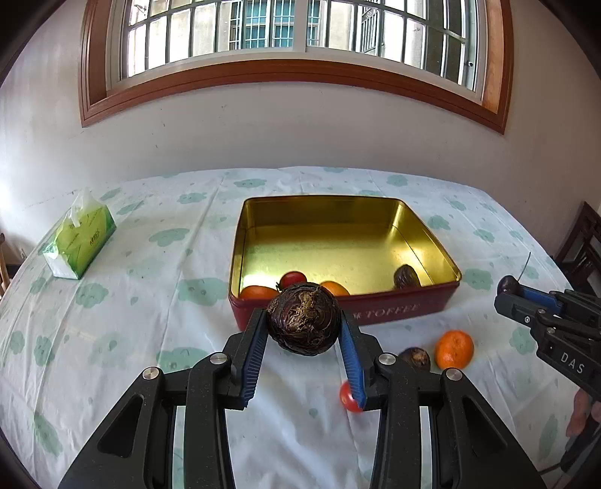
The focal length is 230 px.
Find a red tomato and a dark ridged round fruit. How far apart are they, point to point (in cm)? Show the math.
Red tomato: pixel (345, 396), depth ≈ 14.7 cm
Dark ridged round fruit: pixel (303, 323), depth ≈ 10.3 cm
Gap in the image plane ≈ 8.0 cm
Depth gap = 14.7 - 10.3 = 4.4 cm
Straight-line distance = sqrt(gap in the image plane^2 + depth gap^2) = sqrt(8.0^2 + 4.4^2) = 9.1 cm
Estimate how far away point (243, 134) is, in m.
0.577
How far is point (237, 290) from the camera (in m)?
0.201
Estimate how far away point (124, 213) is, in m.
0.368
